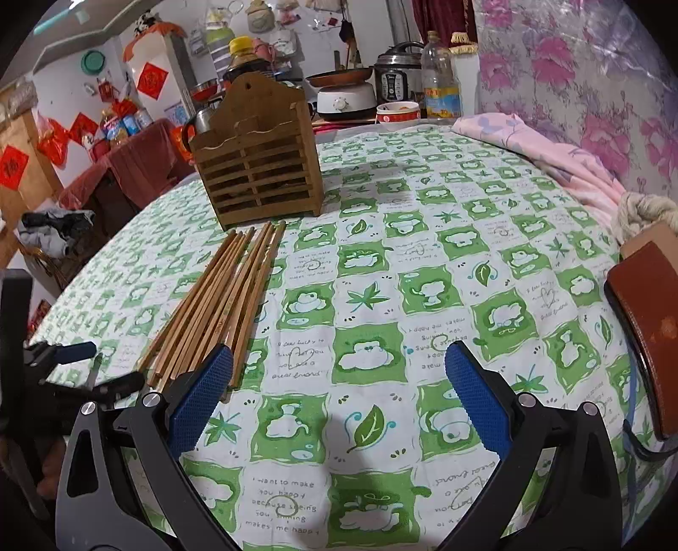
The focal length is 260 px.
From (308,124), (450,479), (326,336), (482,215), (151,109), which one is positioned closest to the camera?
(450,479)

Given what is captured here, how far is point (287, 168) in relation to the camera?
0.280 metres

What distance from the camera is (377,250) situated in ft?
0.760

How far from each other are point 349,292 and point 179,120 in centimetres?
265.0

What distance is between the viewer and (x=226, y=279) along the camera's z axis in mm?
241

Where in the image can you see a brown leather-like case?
(648, 339)

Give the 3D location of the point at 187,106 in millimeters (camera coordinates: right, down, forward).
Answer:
(-1416, -1533, 1753)

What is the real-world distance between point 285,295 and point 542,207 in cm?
30.4

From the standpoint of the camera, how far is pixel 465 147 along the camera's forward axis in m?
0.421

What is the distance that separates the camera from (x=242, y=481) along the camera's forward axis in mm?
101

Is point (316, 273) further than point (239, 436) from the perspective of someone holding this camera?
Yes

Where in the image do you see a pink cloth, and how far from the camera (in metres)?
(543, 153), 0.297 metres

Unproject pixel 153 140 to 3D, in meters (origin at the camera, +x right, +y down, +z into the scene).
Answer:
(-1.451, -1.025, 1.450)

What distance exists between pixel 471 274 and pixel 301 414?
0.519 ft

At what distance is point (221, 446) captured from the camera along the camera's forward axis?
0.118 m

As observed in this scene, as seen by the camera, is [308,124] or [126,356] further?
[308,124]

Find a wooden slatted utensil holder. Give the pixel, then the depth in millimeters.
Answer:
(259, 170), 278 millimeters

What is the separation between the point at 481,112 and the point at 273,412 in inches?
30.95

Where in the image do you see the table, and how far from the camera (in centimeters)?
[424,237], 23.2 centimeters

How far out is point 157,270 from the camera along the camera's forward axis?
291 millimetres

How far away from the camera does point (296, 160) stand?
0.884 feet
